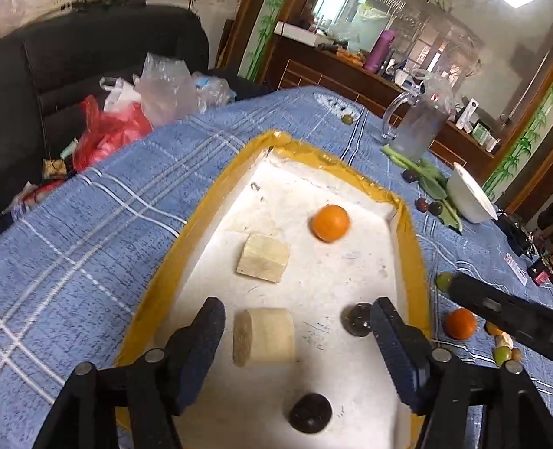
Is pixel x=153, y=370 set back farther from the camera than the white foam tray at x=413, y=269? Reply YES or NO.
NO.
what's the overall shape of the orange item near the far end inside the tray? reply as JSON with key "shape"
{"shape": "round"}
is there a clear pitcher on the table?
Yes, there's a clear pitcher with a handle towards the back of the table.
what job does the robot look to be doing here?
It looks like it's picking up or placing small items in a tray.
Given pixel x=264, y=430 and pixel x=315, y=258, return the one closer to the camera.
Pixel x=264, y=430.
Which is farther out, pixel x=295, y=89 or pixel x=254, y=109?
Pixel x=295, y=89.
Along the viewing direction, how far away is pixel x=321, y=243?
25.5 centimetres.
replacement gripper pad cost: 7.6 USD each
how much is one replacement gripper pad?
7.6 USD
